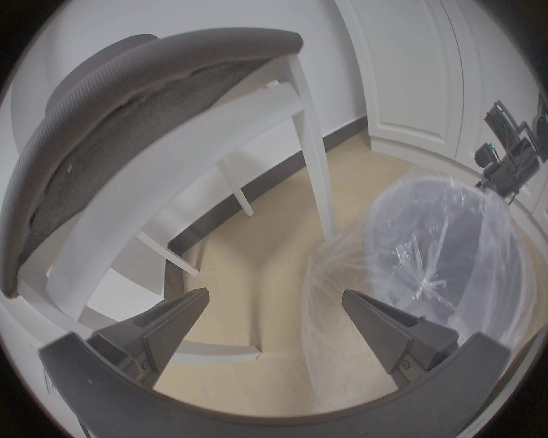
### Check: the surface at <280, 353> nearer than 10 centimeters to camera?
No

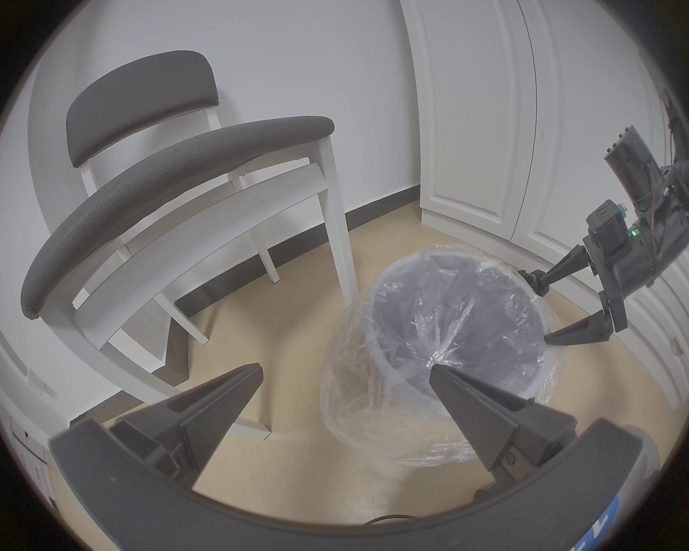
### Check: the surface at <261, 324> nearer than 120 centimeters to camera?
Yes

